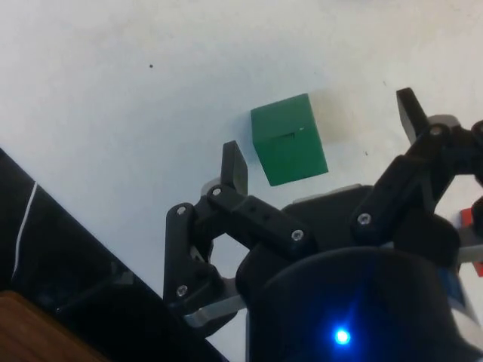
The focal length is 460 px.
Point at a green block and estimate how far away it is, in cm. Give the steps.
Location: (288, 139)
Endpoints: (276, 103), (297, 180)
Span in pixels = √((297 − 276)² + (180 − 103)²) = 80 px
Physical span ≈ 6.7 cm
Distance = focal length × physical span ÷ span in pixels = 460 × 6.7 ÷ 80 = 38.5 cm
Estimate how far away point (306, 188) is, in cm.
44.9
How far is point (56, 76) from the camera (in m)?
0.372
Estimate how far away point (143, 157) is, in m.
0.425
